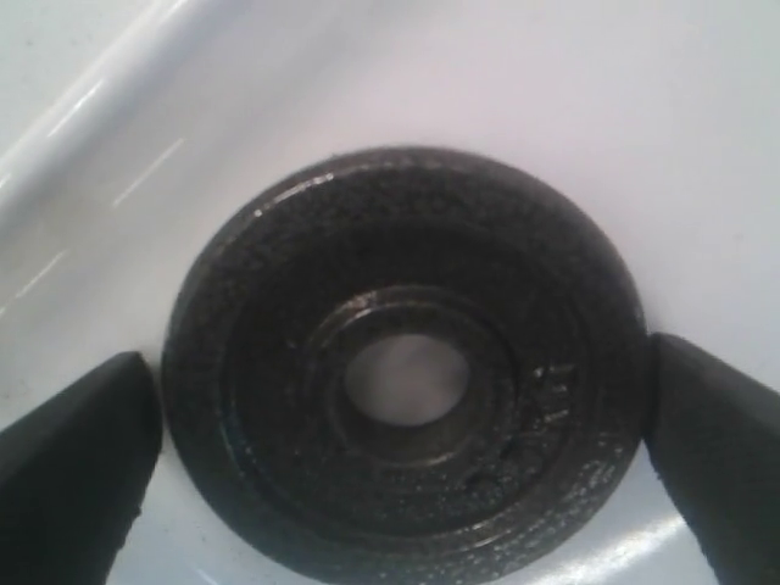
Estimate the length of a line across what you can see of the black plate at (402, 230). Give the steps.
Physical size ~ 8.7 cm
Edge pixels: (162, 366), (648, 366)
Apparent size = 648 - 162 = 486 px
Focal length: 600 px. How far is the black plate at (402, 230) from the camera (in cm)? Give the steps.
Depth = focal length * physical size / apparent size = 600 * 8.7 / 486 = 10.7 cm
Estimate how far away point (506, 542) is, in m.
0.12
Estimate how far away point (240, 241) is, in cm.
10.1
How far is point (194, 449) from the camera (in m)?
0.11
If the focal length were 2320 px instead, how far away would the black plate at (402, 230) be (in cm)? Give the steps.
Depth = focal length * physical size / apparent size = 2320 * 8.7 / 486 = 41.5 cm
